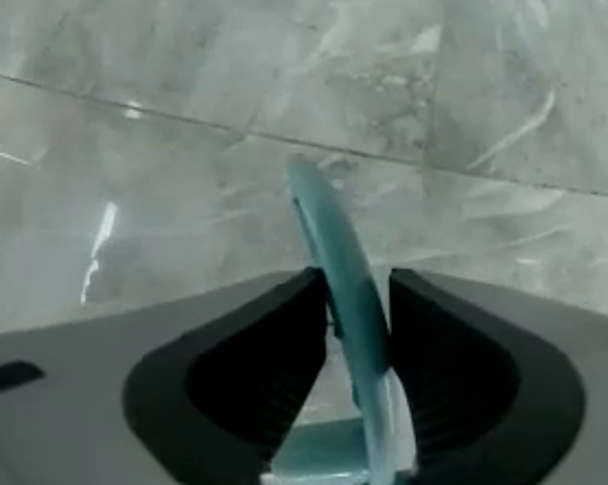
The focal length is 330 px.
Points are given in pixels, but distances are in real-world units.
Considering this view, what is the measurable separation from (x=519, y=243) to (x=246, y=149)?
137 mm

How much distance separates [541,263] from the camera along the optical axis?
0.127 m

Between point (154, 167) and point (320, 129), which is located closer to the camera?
point (320, 129)

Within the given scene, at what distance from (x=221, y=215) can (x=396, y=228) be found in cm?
8.5

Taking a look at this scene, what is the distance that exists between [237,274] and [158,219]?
0.054m

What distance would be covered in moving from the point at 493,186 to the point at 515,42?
0.260ft

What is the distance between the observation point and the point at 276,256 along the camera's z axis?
0.160 meters

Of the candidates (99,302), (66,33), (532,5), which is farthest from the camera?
(66,33)

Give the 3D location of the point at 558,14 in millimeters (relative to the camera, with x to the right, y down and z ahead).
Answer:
(138, -113, 116)

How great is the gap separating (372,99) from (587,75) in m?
0.114

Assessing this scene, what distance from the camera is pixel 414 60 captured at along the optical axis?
140 millimetres

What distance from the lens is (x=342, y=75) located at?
0.495ft

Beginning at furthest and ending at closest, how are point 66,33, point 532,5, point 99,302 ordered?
point 66,33 > point 99,302 > point 532,5

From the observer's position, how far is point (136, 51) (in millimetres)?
193

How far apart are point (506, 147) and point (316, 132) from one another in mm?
91

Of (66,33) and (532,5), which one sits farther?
(66,33)

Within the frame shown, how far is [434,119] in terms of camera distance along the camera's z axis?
138mm

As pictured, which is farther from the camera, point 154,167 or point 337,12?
point 154,167

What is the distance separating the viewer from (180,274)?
175mm

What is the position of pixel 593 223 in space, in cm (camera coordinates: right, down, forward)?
(12.6, 0.2, 11.8)

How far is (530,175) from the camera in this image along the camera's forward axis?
126 mm

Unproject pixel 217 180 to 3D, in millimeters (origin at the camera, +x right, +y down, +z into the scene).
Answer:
(-45, -30, 169)

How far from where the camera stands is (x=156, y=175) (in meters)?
0.181
